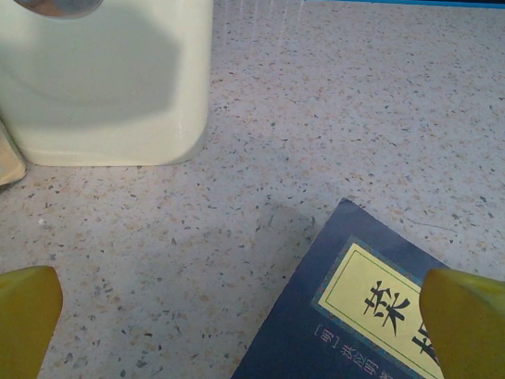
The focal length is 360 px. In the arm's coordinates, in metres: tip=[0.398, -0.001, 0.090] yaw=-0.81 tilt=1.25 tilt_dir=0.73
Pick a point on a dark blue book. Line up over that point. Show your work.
Dark blue book: pixel (372, 306)
Spot straight below the gripper: (224, 369)
Offset right in the picture ≈ 0.059 m
Offset up in the picture ≈ 0.018 m
Picture right, in the arm's axes = (cos(yaw), sin(yaw)) = (cos(-0.81), sin(-0.81)) = (0.689, -0.724)
Picture up, in the arm's axes = (-sin(yaw), cos(yaw)) = (0.724, 0.689)
Move = offset right · picture right + offset up · picture up = 0.059 · (0.689, -0.724) + 0.018 · (0.724, 0.689) = (0.054, -0.030) m
New position = tip + move = (0.398, -0.001) + (0.054, -0.030) = (0.452, -0.031) m
Distance to move = √(0.054² + (-0.030)²) = 0.062 m
Already lined up (within 0.02 m)? 0.062 ≥ 0.02, so no
